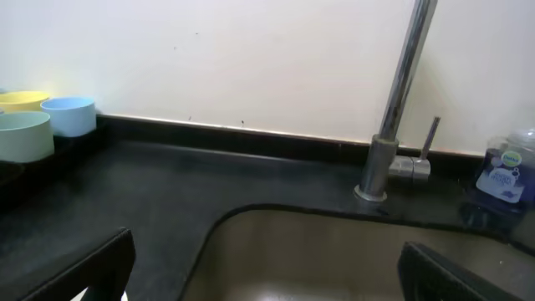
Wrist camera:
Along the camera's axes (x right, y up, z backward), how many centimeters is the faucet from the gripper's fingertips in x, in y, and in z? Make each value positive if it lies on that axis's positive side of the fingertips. [17.3, 1.5, -29.6]
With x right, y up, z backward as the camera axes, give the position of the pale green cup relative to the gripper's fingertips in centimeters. [-31.9, 5.0, -26.3]
